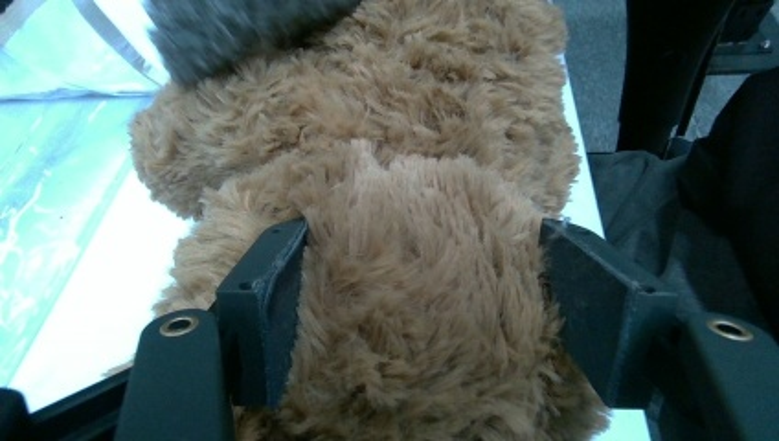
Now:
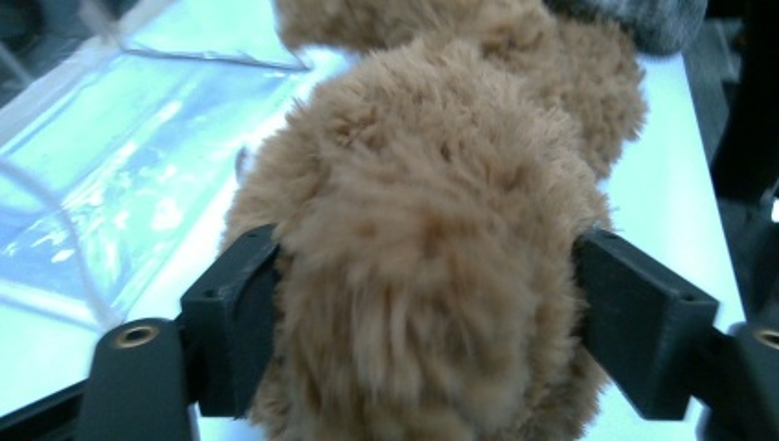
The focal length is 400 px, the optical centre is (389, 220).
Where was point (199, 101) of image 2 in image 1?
[55, 150]
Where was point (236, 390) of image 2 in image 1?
on the gripper
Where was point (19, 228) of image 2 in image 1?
out of view
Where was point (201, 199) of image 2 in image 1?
[65, 267]
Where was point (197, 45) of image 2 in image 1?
[45, 81]
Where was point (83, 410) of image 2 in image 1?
on the gripper
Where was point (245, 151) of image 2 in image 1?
[109, 202]
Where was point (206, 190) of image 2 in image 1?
[70, 255]
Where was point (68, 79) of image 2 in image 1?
out of view
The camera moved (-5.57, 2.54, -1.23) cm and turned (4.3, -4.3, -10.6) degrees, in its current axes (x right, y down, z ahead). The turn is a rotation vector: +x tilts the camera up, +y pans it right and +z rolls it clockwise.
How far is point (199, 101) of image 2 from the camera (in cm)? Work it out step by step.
Same point in image 1: (55, 150)
Lens distortion: small
Corrected for the turn = (55, 150) rotated by (-4.3, 4.3, 10.6) degrees = (122, 130)
Parallax in x = 122 - 199 = -77 px
Pixels from centre = 122 - 389 = -267 px
Depth = (focal length × move right - pixels from centre × move ahead) / parallax = (400 × (-5.57) - (-267) × (-1.23)) / (-77) = (-2228 - 328.41) / (-77) = -2556.41 / (-77) = 33.2 cm
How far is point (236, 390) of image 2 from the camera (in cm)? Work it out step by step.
Same point in image 1: it moves with the camera, so can't triangulate
Depth ≈ 7.0 cm
